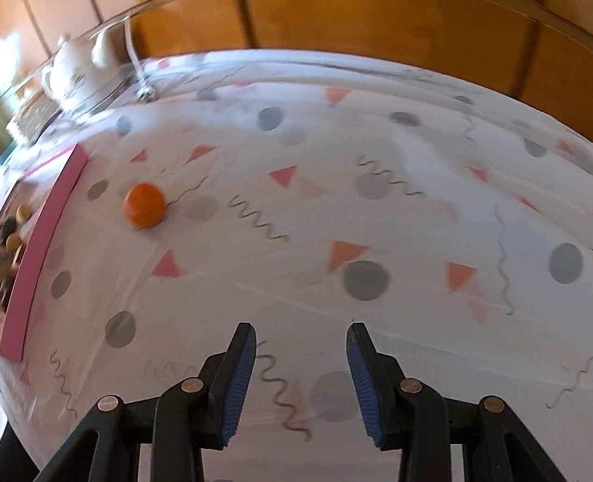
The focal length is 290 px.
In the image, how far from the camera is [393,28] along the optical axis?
27.4 cm

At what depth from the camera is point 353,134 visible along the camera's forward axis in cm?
26.2

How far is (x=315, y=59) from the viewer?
33.3 centimetres

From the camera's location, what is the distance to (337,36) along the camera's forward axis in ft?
1.032

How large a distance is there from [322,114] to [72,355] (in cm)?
32.3

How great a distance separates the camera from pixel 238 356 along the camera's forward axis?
0.283 feet

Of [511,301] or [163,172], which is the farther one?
[163,172]

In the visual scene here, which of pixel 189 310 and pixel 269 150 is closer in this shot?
pixel 189 310

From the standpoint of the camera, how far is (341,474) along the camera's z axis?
12.2 cm

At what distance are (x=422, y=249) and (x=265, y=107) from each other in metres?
0.220

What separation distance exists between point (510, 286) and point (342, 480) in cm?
17.3

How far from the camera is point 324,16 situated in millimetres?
296

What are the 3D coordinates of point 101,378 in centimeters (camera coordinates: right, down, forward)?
(-14.8, 10.1, 16.3)

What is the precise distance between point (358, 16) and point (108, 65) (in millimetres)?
450

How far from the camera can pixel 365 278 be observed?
0.190 meters

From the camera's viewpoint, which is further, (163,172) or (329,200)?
(163,172)

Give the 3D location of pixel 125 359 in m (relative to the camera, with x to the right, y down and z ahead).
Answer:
(-0.125, 0.085, 0.172)

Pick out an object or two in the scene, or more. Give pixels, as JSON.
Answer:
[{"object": "tray", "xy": [33, 249]}]
